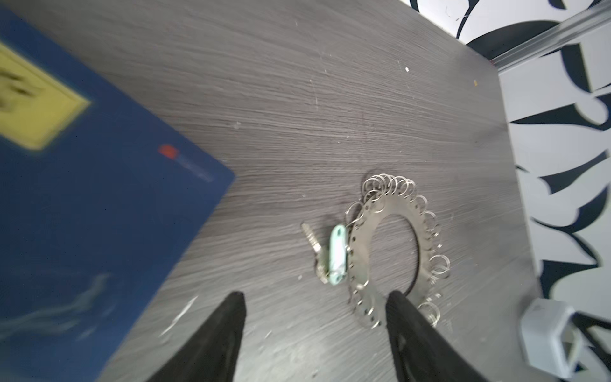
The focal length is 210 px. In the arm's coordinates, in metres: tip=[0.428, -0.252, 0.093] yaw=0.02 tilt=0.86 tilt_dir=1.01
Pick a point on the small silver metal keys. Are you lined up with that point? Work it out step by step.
Small silver metal keys: at (319, 256)
Where the gripper would land if lowered straight down: (256, 277)
Offset right in the image ≈ 0.056 m
Offset up in the image ≈ 0.012 m
Image right, in the arm's axes = (cos(yaw), sin(yaw)) = (cos(0.02), sin(0.02)) = (1.000, 0.020)
Image up, in the arm's axes = (-sin(yaw), cos(yaw)) = (-0.020, 1.000)
Move = offset right * image right + offset up * image up = 0.056 * (1.000, 0.020) + 0.012 * (-0.020, 1.000) = (0.056, 0.013) m
Target = tip + move = (0.428, -0.252) + (0.056, 0.013) = (0.484, -0.239) m
Length of the move = sqrt(0.056^2 + 0.013^2) = 0.057 m
Lined up (within 0.02 m)? 0.057 >= 0.02, so no
